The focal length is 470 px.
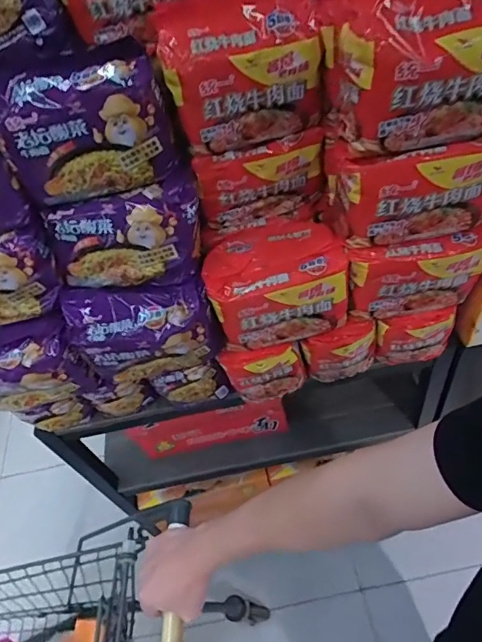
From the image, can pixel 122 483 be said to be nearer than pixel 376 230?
No

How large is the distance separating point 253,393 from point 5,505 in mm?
1313

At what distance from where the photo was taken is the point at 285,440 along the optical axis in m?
1.102

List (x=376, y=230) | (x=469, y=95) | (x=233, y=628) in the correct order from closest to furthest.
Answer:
(x=469, y=95)
(x=376, y=230)
(x=233, y=628)

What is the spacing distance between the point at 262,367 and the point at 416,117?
1.345ft

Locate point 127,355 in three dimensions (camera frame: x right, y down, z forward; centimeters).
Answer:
(-16.4, 4.9, 67.6)

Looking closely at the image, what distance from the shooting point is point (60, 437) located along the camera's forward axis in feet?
2.912

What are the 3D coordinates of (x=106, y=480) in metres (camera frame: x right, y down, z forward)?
(-0.307, 0.366, 1.070)

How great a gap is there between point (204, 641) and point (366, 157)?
1385 mm

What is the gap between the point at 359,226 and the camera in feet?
2.063

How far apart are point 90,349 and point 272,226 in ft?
1.108

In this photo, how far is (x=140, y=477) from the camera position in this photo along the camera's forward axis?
1112mm

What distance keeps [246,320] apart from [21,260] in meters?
0.321

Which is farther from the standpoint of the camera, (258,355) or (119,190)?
(258,355)

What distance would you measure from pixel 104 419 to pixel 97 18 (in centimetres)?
63.4

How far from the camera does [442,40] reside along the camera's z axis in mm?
471

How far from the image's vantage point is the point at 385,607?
1347mm

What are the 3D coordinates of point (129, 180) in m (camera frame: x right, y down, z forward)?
(-0.150, -0.188, 0.627)

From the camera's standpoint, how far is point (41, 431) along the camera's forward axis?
86.4cm

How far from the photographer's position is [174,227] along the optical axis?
24.79 inches

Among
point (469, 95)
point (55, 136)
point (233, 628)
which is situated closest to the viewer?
point (469, 95)

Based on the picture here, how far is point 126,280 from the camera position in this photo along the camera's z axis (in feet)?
2.213

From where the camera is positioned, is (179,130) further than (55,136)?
Yes
